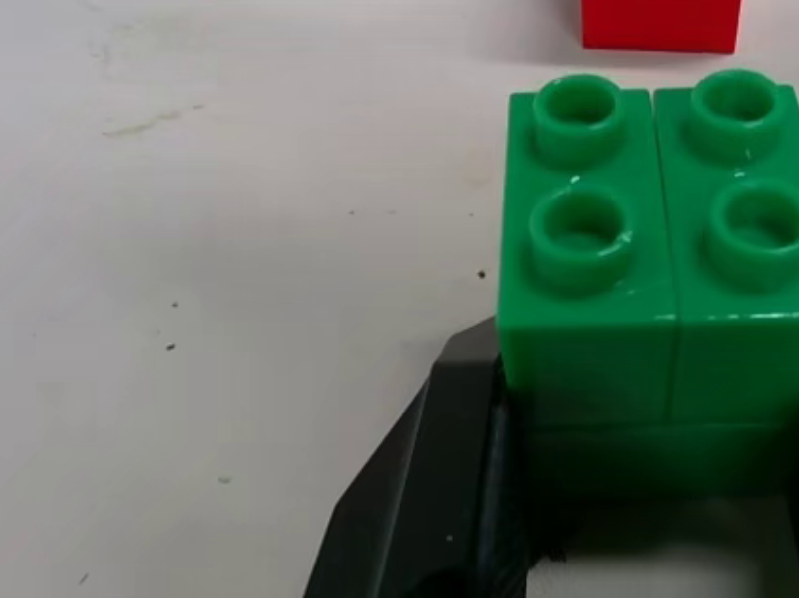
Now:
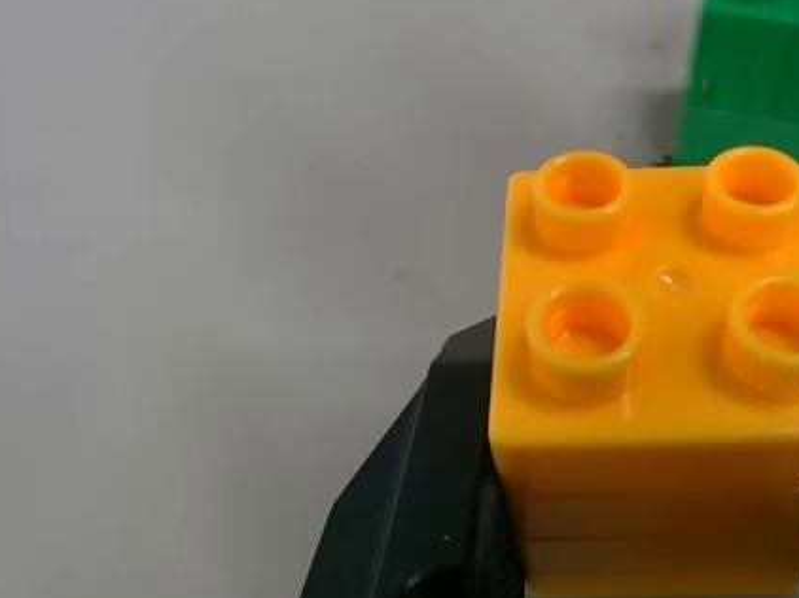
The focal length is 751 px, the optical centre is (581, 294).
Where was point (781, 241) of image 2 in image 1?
moved
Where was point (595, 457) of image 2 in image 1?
moved
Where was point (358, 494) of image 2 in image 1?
on the gripper
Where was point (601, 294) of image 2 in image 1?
moved
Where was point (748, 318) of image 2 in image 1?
moved
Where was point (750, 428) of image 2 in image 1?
moved
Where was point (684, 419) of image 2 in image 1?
moved
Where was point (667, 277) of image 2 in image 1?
moved
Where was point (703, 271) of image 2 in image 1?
moved
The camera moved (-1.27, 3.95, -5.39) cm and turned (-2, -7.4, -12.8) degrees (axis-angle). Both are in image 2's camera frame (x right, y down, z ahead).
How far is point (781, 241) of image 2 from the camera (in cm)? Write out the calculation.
Same point in image 1: it moved, so can't triangulate
Depth: about 7.3 cm
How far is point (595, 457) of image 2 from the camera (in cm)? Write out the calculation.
Same point in image 1: it moved, so can't triangulate
Depth: about 6.3 cm
